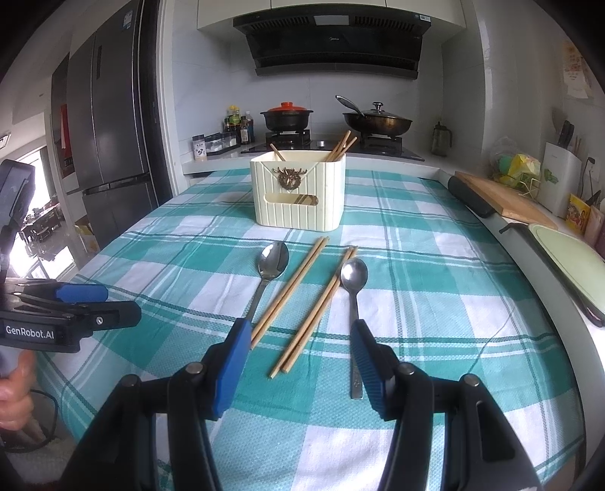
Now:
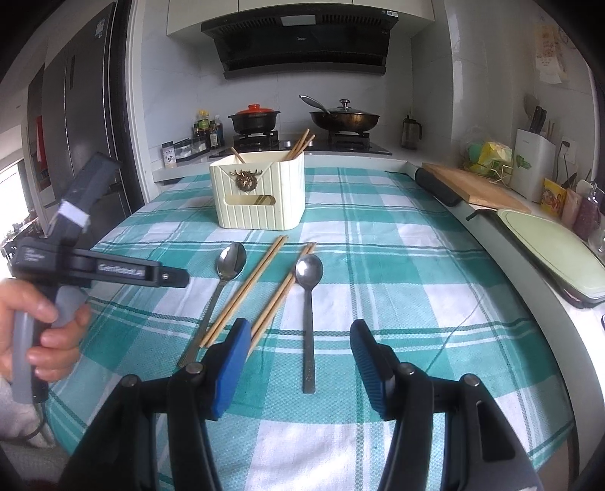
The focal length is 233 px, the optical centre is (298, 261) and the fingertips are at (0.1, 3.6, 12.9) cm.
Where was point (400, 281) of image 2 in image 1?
[439, 290]
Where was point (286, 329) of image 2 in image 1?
[332, 333]
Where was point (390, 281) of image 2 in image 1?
[430, 290]
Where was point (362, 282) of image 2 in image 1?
[405, 289]
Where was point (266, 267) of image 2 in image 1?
[309, 268]
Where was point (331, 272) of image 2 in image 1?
[373, 277]
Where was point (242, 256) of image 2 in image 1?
[285, 255]
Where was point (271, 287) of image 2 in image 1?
[315, 290]
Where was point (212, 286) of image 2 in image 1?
[253, 285]
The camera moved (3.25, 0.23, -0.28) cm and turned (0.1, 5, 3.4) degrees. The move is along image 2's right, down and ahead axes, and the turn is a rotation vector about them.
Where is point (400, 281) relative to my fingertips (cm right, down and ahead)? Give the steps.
Match in image 1: (439, 290)
Lens distortion: too large to triangulate
Estimated depth: about 29.0 cm
Right of the camera: about 13.6 cm
Down from the camera: about 2.7 cm
Offset = (right, down, depth) - fingertips = (13.6, 2.7, 29.0) - (0.1, 3.6, 12.9) = (13.5, -0.9, 16.1) cm
Between the fingers? no
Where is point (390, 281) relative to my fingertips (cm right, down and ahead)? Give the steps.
Match in image 1: (430, 290)
Lens distortion: too large to triangulate
Estimated depth: about 28.9 cm
Right of the camera: about 12.1 cm
Down from the camera: about 2.7 cm
Offset = (right, down, depth) - fingertips = (12.1, 2.7, 28.9) - (0.1, 3.6, 12.9) = (12.0, -0.9, 16.0) cm
Between the fingers? no
